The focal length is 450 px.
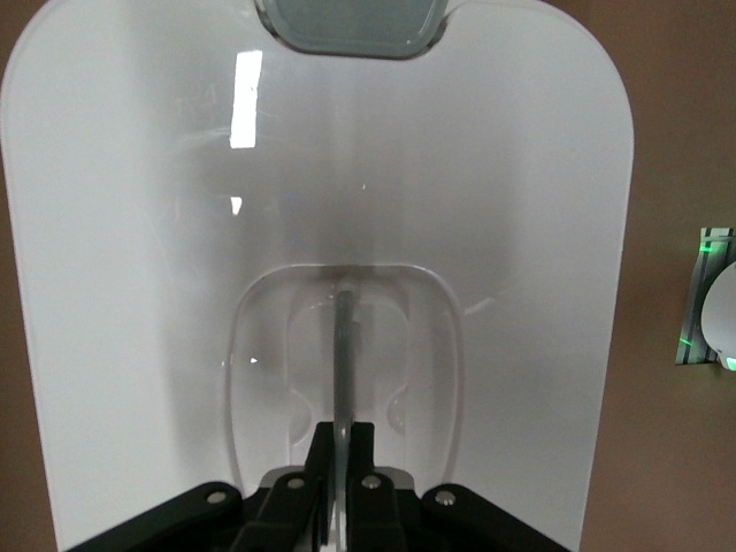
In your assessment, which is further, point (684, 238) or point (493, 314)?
point (684, 238)

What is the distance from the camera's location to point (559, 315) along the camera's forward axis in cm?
20.2

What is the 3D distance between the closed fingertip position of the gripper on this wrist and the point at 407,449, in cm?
4.6

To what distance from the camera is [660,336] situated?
17.14 inches

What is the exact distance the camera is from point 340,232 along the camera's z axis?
7.19 inches

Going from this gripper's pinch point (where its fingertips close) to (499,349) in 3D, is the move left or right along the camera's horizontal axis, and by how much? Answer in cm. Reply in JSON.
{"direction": "right", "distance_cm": 6.8}

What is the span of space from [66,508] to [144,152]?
15.2cm

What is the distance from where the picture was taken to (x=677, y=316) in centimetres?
43.3

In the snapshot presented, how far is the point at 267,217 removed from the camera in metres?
0.179

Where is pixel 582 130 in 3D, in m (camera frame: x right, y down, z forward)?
(0.087, -0.062, 0.183)

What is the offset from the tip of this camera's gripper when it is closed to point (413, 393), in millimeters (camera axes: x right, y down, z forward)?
(29, -12, 33)

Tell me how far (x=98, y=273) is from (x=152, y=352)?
0.038 m

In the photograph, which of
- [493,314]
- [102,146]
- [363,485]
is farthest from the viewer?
[493,314]

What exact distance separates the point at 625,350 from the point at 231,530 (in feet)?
1.403

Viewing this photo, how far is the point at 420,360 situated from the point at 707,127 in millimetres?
367

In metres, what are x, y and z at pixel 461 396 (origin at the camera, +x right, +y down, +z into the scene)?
(0.041, 0.052, 0.203)

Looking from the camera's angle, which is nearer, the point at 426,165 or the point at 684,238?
the point at 426,165

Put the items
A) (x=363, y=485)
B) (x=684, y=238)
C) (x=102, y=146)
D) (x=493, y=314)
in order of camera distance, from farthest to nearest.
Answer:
1. (x=684, y=238)
2. (x=493, y=314)
3. (x=102, y=146)
4. (x=363, y=485)

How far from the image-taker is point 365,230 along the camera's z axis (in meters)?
0.184

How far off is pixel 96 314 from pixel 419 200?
0.452 ft

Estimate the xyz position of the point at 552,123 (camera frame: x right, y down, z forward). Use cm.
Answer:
(7.4, -6.5, 18.2)

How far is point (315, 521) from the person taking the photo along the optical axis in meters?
0.116

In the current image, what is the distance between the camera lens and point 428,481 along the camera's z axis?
20.4 cm

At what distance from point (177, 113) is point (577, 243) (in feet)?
0.564

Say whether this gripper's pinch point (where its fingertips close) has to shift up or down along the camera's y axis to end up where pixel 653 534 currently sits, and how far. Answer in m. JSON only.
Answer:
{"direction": "down", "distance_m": 0.217}

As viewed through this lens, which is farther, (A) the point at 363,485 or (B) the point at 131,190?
(B) the point at 131,190

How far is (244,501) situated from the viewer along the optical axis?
11.5 centimetres
